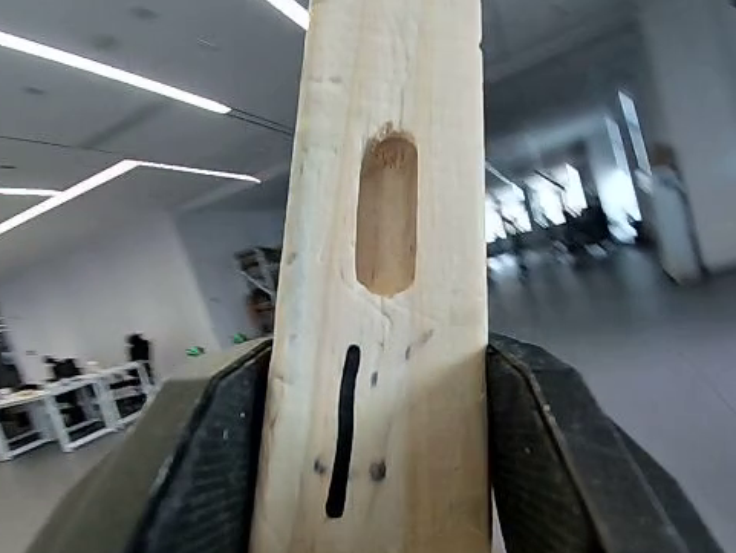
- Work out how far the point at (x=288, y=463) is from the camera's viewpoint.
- about 7.4cm
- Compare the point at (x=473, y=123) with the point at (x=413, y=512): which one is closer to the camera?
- the point at (x=413, y=512)
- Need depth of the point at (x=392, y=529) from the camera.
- about 7.2cm
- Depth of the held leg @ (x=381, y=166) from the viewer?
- about 10.0cm
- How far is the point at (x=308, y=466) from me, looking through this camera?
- about 7.4cm
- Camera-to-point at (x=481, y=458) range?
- about 7.6cm
